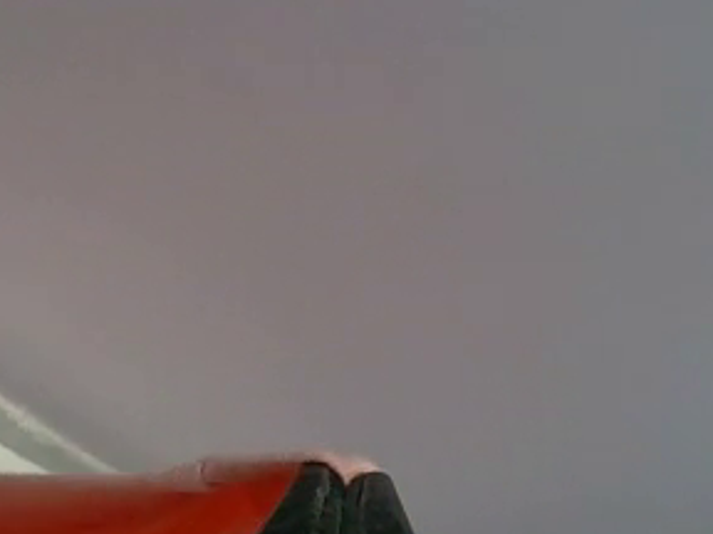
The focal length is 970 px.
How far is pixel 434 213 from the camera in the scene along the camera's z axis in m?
0.559

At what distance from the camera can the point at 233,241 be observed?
22.36 inches

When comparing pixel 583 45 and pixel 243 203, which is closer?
pixel 583 45

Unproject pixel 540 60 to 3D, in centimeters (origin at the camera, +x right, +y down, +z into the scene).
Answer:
(8.8, -9.8, 47.3)

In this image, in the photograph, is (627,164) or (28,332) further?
(28,332)

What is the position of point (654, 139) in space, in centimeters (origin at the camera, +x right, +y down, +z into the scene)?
(15.8, -6.7, 51.8)

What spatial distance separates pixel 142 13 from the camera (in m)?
0.443

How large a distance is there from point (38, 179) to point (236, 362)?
0.204 m

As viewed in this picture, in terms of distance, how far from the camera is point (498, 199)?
1.809ft

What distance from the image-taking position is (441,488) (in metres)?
0.856

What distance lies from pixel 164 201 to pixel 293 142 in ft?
0.271

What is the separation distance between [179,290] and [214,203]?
8.3 cm

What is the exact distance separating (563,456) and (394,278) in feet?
1.003

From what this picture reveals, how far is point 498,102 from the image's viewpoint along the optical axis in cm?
49.3

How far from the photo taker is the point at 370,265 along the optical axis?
1.947ft

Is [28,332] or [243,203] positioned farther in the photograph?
[28,332]

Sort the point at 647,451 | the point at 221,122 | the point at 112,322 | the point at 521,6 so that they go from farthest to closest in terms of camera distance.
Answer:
the point at 647,451 > the point at 112,322 > the point at 221,122 > the point at 521,6

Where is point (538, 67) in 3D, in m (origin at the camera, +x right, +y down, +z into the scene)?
(0.088, -0.095, 0.477)

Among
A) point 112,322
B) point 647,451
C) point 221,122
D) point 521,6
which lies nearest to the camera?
point 521,6

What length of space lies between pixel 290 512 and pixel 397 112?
0.394 meters

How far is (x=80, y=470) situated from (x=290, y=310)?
0.798 feet

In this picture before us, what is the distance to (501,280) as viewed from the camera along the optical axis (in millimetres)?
612

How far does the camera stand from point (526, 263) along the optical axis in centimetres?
59.9
